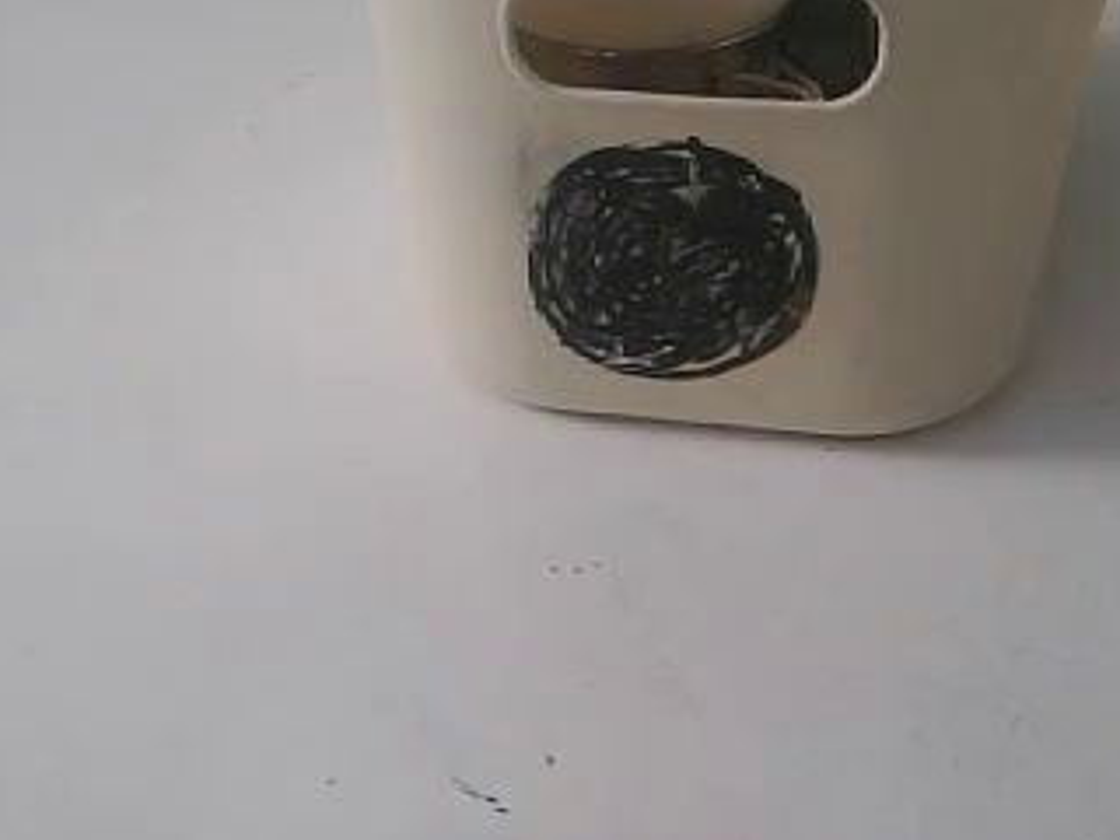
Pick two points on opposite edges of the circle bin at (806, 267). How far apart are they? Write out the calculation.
Actual span ≈ 15.1 cm
Opposite edges: (390, 103), (1079, 103)
Apparent span = 1079 - 390 = 689 px
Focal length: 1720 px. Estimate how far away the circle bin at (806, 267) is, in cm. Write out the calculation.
Distance from the camera = focal length × actual span / apparent span = 1720 × 15.1 / 689 = 37.7 cm
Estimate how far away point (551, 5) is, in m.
0.365
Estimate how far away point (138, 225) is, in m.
0.527
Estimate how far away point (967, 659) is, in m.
0.359
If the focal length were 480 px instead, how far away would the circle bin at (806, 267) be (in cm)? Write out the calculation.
Distance from the camera = focal length × actual span / apparent span = 480 × 15.1 / 689 = 10.5 cm
